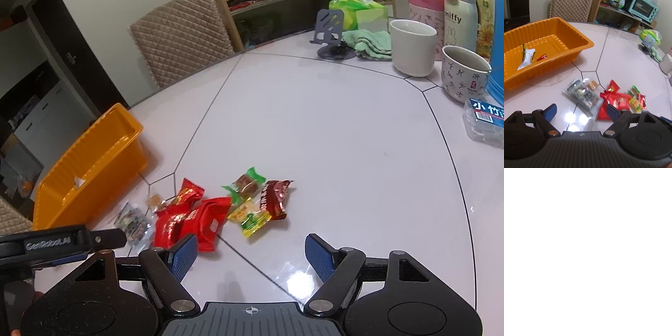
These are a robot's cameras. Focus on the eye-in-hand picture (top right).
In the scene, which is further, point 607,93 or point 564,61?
point 564,61

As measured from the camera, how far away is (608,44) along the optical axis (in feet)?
1.263

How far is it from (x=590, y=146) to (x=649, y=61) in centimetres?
51.3

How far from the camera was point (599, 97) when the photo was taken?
21.2cm

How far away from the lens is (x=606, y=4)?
31.56 inches

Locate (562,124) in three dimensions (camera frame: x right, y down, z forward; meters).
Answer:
(-0.053, 0.084, 0.183)

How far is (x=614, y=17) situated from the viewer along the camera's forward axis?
1152 millimetres

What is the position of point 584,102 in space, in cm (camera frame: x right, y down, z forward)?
(-0.7, 3.9, 19.6)

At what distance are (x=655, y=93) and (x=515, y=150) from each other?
40.6 cm

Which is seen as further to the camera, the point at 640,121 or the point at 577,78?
the point at 577,78

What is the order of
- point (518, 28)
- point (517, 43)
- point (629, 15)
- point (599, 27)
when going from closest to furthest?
point (518, 28), point (517, 43), point (599, 27), point (629, 15)

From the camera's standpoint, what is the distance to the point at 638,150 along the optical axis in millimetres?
40

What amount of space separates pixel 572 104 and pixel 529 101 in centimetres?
9.8

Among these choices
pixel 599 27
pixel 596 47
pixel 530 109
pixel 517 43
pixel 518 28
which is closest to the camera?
pixel 530 109

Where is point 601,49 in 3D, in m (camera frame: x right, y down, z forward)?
(0.052, -0.129, 0.346)

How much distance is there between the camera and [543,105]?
0.633 ft

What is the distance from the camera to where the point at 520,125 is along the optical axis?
58 millimetres

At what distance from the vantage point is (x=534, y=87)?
0.207 meters

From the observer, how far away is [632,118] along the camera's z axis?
86 millimetres

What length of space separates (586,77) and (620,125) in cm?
20.0

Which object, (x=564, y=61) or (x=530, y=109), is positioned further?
(x=564, y=61)

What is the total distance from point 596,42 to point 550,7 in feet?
3.516

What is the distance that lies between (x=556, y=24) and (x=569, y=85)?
25.3 cm
